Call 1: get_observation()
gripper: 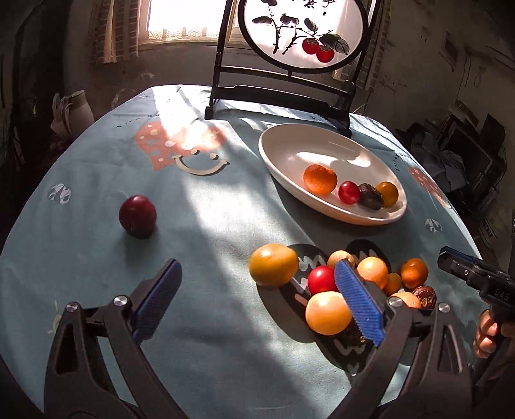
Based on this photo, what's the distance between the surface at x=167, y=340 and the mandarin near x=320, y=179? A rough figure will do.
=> ~23 centimeters
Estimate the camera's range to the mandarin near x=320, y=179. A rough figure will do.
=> Approximately 23 centimeters.
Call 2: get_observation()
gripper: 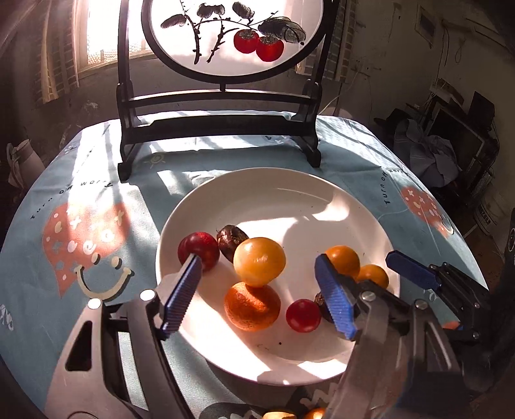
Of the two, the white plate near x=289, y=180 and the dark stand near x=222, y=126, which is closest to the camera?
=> The white plate is closer.
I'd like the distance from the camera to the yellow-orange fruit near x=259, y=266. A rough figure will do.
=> I'd estimate 13 centimeters.
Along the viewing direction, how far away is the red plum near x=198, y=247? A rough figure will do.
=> Looks like 16 centimeters.
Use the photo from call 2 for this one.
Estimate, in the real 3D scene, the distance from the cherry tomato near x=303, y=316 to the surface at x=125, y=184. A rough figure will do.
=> Looks like 29 centimeters.
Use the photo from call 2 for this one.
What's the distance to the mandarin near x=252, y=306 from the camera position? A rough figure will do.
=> Depth: 13 centimeters.
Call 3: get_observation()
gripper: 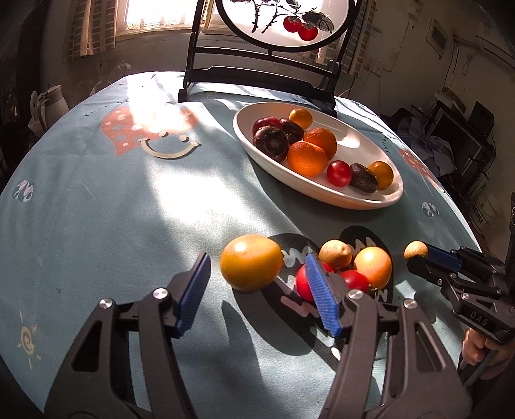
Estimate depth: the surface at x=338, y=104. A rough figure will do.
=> That's 55 centimeters.
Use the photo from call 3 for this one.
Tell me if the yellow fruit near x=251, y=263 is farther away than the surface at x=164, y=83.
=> No
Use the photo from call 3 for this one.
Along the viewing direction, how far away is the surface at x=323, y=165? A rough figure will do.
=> It's 21 centimeters away.
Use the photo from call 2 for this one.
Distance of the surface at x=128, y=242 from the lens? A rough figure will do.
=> Around 19 centimeters.
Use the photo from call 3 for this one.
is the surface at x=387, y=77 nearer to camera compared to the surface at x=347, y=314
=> No
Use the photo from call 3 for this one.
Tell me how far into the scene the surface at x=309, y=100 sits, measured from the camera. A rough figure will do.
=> Close to 51 centimeters.
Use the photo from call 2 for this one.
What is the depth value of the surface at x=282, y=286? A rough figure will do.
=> Roughly 19 centimeters from the viewpoint.
